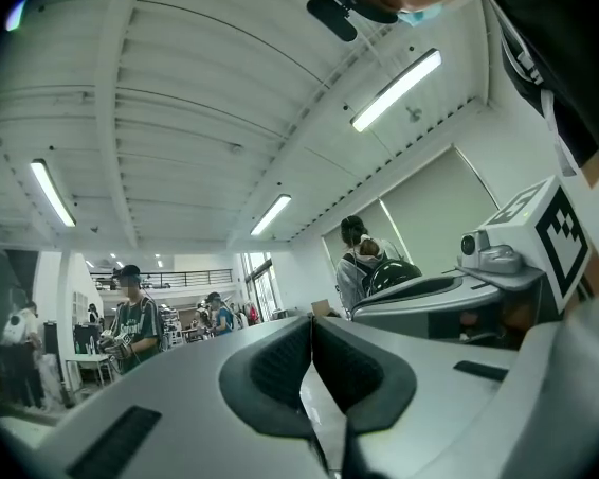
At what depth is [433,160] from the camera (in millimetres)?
2482

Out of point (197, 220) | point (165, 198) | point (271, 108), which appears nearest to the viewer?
point (271, 108)

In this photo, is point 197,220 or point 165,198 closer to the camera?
point 165,198

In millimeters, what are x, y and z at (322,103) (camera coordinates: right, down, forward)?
(241, -1592, 1513)

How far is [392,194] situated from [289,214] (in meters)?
2.45

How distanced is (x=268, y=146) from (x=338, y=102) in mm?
1055

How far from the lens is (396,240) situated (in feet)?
10.49

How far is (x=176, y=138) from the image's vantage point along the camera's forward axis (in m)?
1.42

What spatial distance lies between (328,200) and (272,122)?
2.36 m

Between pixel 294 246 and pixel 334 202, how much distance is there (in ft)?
6.62

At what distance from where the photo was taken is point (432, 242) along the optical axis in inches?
105.92

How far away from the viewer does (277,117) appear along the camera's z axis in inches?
64.02

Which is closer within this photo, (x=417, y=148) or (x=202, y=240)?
(x=417, y=148)

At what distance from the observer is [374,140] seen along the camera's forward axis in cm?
227.6

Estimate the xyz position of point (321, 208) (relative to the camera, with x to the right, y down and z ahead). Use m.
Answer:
(0.549, -0.800, 3.987)

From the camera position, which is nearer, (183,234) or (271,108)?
(271,108)

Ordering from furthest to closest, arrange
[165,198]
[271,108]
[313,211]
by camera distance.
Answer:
[313,211], [165,198], [271,108]

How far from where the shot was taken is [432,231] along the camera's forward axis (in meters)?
2.68

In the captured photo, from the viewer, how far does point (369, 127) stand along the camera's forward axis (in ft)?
6.64

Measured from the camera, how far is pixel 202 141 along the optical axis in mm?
1600

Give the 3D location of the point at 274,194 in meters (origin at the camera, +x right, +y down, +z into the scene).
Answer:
(-0.479, -0.859, 2.974)

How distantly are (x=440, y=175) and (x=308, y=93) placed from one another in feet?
9.79

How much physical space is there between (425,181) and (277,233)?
12.996ft
